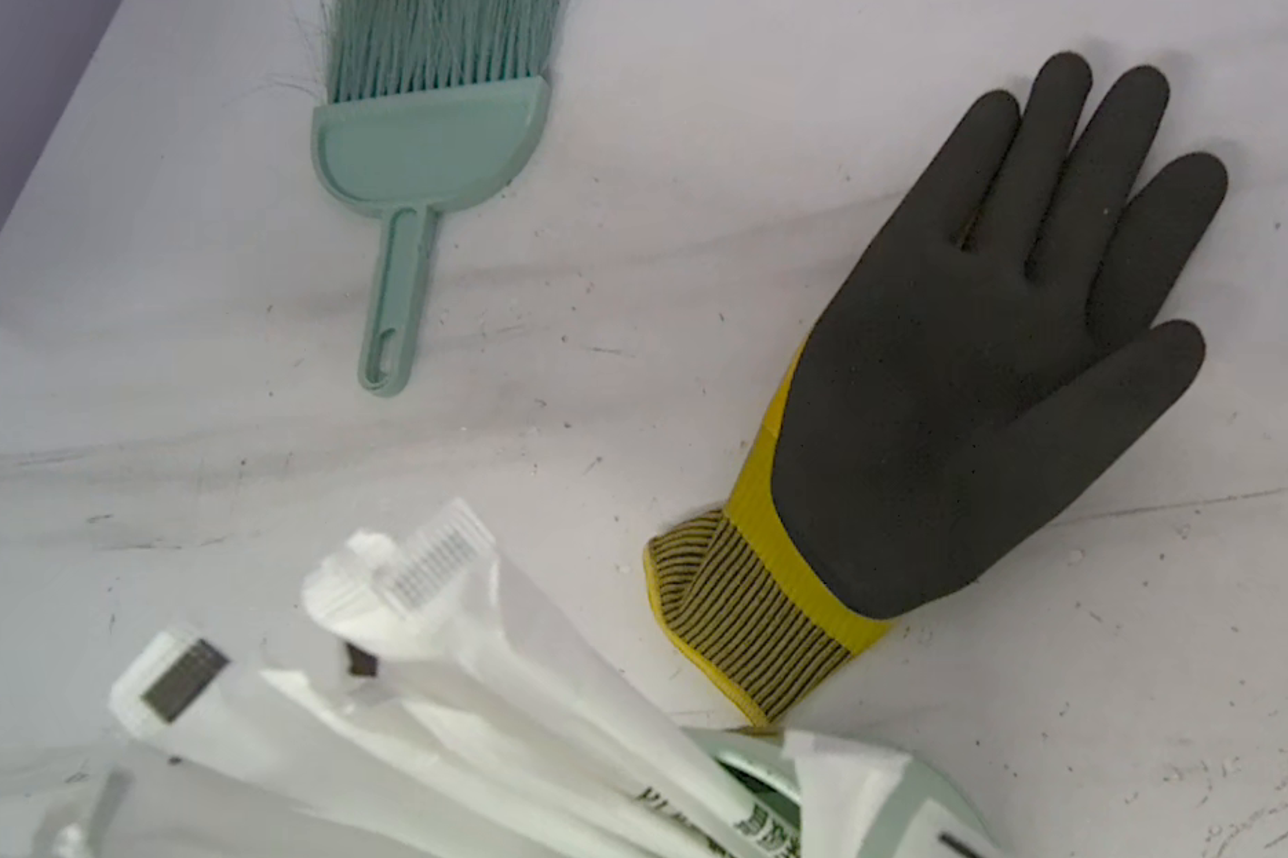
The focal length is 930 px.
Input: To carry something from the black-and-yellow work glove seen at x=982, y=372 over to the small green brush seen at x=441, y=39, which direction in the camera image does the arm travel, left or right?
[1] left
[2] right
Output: 1
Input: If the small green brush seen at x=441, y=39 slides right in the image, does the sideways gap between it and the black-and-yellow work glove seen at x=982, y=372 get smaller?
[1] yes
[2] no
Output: 1
